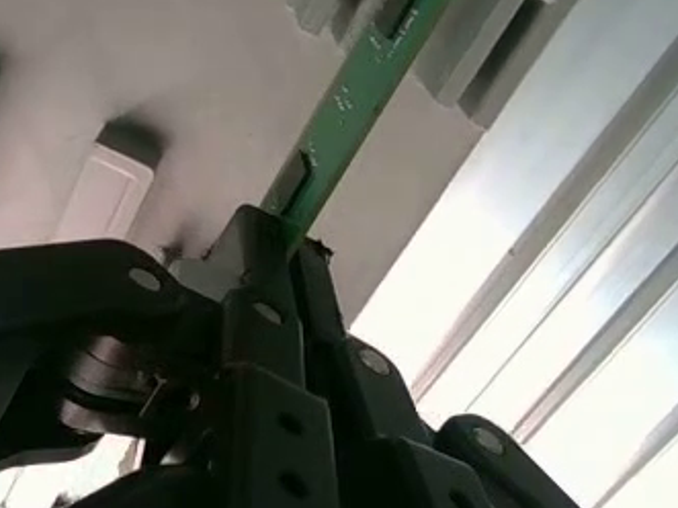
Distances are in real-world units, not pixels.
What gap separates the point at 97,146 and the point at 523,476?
0.135 m

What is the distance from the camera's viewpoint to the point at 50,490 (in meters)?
0.276

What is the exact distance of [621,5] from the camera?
0.715ft

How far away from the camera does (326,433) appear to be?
0.097 meters

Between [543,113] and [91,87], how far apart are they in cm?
12.0

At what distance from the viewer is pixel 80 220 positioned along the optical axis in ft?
0.699

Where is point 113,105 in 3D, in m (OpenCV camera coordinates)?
(-0.059, -0.039, 0.210)

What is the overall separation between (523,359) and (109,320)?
183 millimetres

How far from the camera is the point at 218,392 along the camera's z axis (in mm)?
100

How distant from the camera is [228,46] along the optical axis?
0.207 metres

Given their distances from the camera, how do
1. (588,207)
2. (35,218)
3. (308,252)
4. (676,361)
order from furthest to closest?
(676,361), (588,207), (35,218), (308,252)

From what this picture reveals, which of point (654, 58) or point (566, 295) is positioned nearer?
point (654, 58)

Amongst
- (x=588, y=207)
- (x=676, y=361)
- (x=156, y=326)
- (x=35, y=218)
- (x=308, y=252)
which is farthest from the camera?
(x=676, y=361)

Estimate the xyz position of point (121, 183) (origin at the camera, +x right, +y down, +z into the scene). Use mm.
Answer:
(-57, -19, 209)

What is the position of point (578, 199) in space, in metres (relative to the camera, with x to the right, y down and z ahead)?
(0.066, -0.015, 0.241)

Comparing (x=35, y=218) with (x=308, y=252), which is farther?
(x=35, y=218)

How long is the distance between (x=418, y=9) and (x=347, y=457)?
8.9cm

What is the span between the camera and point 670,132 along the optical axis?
234mm

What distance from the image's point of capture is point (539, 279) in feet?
0.824

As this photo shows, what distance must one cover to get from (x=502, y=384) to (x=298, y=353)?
0.162 meters

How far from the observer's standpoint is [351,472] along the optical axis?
11.1 cm

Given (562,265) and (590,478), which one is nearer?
(562,265)

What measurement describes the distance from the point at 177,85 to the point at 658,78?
125mm
